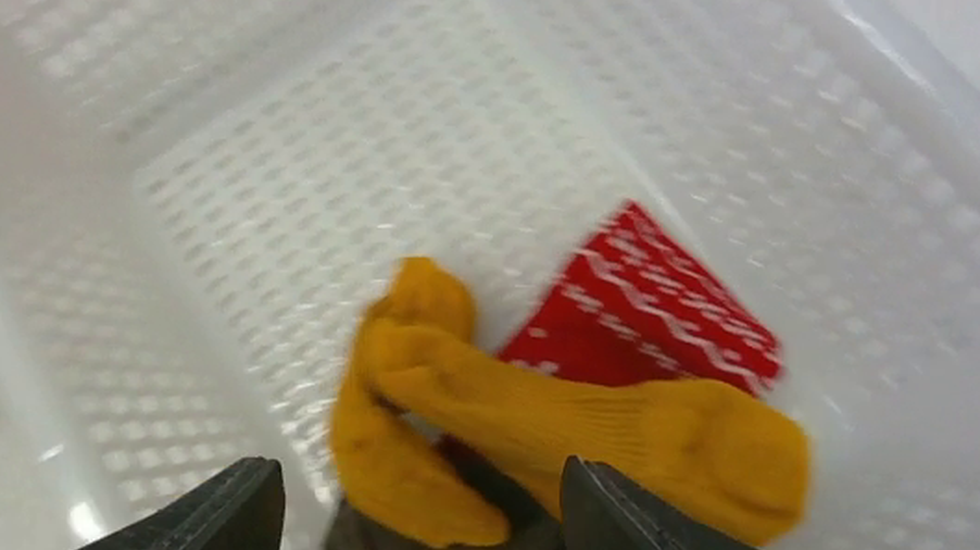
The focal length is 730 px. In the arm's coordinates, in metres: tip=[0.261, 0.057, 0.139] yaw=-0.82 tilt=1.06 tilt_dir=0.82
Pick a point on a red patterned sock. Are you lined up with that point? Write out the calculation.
Red patterned sock: at (634, 312)
Where the gripper would land if it went straight down: (439, 479)
Error right in the picture: about 0.065 m
Error up in the picture: about 0.057 m
Picture right, in the arm's axes = (cos(yaw), sin(yaw)) = (cos(-0.82), sin(-0.82)) = (0.682, -0.731)
Picture up, in the arm's axes = (-sin(yaw), cos(yaw)) = (0.731, 0.682)
Move = error right * picture right + error up * picture up = 0.065 * (0.682, -0.731) + 0.057 * (0.731, 0.682) = (0.086, -0.009) m
Goal = tip + move = (0.261, 0.057) + (0.086, -0.009) = (0.347, 0.048) m
Distance to move = sqrt(0.086^2 + (-0.009)^2) = 0.086 m
Lined up (within 0.02 m)? 0.086 >= 0.02, so no
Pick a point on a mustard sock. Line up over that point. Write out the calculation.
Mustard sock: at (695, 441)
Where the gripper would land if it went straight down: (439, 479)
Error right in the picture: about 0.075 m
Error up in the picture: about 0.010 m
Picture right, in the arm's axes = (cos(yaw), sin(yaw)) = (cos(-0.82), sin(-0.82)) = (0.682, -0.731)
Picture up, in the arm's axes = (-sin(yaw), cos(yaw)) = (0.731, 0.682)
Move = error right * picture right + error up * picture up = 0.075 * (0.682, -0.731) + 0.010 * (0.731, 0.682) = (0.058, -0.048) m
Goal = tip + move = (0.261, 0.057) + (0.058, -0.048) = (0.319, 0.009) m
Distance to move = sqrt(0.058^2 + (-0.048)^2) = 0.075 m
Lined up to begin with (within 0.02 m)? 0.075 >= 0.02, so no
